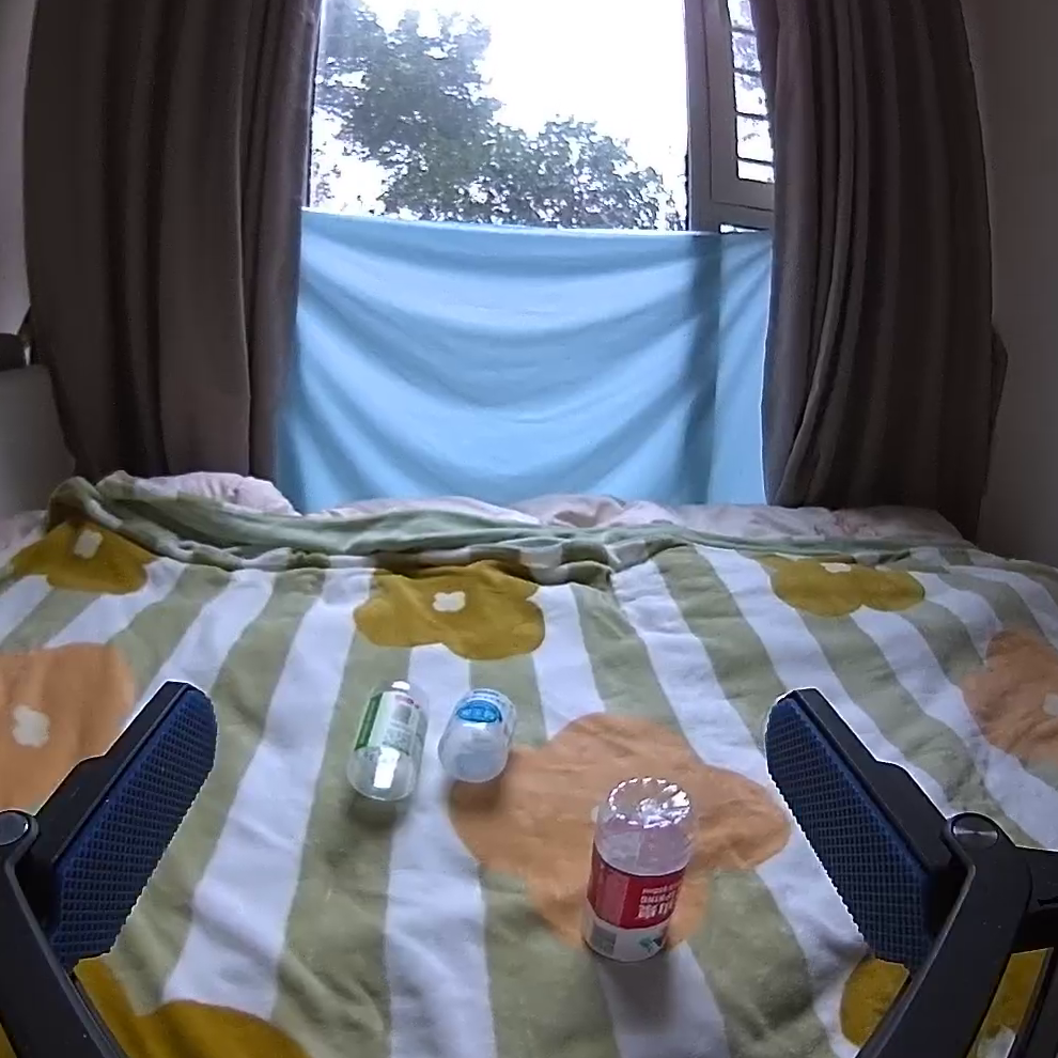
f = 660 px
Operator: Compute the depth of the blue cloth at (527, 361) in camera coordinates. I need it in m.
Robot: around 1.345 m
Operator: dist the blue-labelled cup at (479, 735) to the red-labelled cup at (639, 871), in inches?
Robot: around 8.6 in
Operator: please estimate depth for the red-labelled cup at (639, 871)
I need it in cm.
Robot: around 34.1 cm
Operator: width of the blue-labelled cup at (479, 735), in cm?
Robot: around 5.8 cm
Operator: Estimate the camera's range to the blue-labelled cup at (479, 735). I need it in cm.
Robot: around 53.5 cm
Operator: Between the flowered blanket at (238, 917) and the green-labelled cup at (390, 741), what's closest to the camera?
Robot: the flowered blanket
